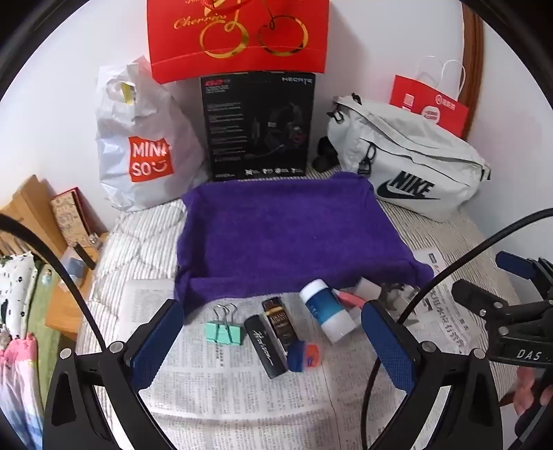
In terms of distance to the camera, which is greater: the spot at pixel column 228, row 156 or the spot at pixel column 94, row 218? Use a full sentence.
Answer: Of the two, the spot at pixel column 228, row 156 and the spot at pixel column 94, row 218, the farther is the spot at pixel column 94, row 218.
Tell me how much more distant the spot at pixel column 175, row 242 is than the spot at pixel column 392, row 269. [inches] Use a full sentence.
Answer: The spot at pixel column 175, row 242 is more remote from the camera than the spot at pixel column 392, row 269 by 2.9 inches.
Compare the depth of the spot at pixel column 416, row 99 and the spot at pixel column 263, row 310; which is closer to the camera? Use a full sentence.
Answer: When the spot at pixel column 416, row 99 and the spot at pixel column 263, row 310 are compared by distance to the camera, the closer is the spot at pixel column 263, row 310.
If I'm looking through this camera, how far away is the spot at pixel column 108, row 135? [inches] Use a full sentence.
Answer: The distance from the camera to the spot at pixel column 108, row 135 comes out to 10.2 inches.
